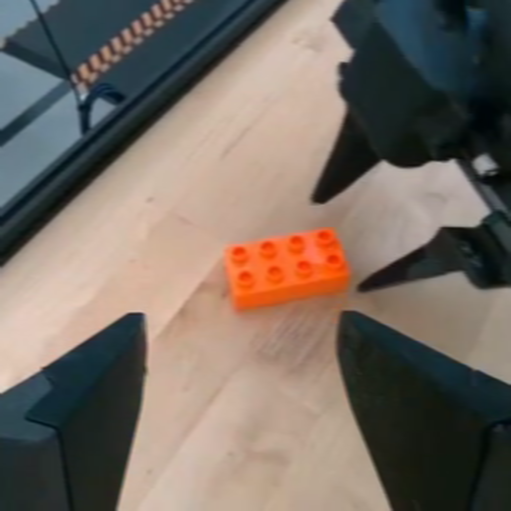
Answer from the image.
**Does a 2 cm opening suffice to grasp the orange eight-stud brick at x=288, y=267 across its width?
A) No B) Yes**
A) No

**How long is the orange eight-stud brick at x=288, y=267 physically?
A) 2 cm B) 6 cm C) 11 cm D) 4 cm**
B) 6 cm

